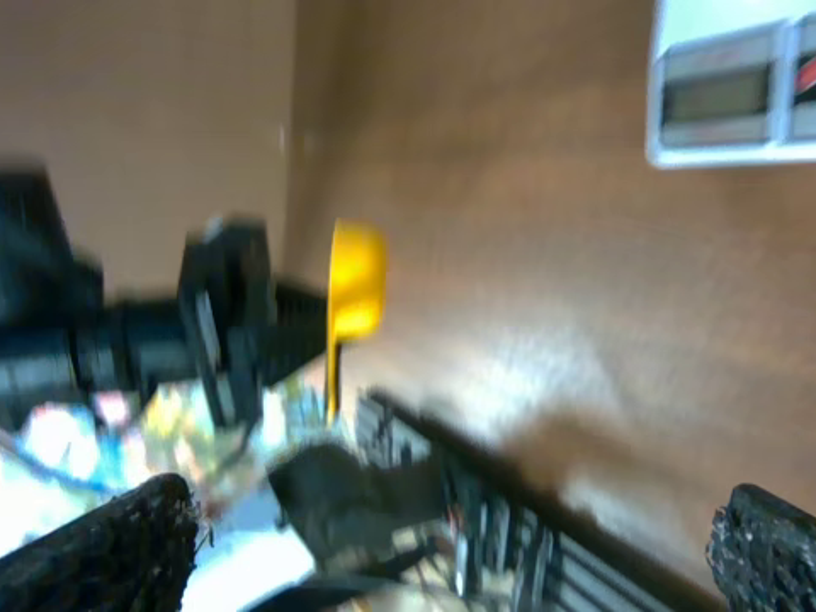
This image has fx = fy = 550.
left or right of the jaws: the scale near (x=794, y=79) right
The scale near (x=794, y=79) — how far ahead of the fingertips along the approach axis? approx. 21.4 centimetres
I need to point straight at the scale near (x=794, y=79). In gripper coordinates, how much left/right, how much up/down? right 15.8 centimetres, up 6.1 centimetres
